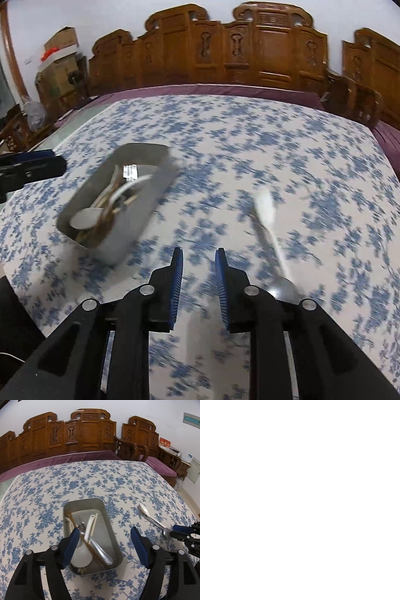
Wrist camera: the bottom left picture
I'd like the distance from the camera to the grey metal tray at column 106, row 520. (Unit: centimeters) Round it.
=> Its depth is about 27 cm.
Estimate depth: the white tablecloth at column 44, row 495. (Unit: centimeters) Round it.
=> 37 cm from the camera.
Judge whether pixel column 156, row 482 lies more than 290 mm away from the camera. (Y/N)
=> Y
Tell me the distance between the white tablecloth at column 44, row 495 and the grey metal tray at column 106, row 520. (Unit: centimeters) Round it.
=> Looks like 30 cm.
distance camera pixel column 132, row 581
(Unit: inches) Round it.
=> Close to 7 in.
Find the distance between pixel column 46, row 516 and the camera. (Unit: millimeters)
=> I'd say 298 mm.
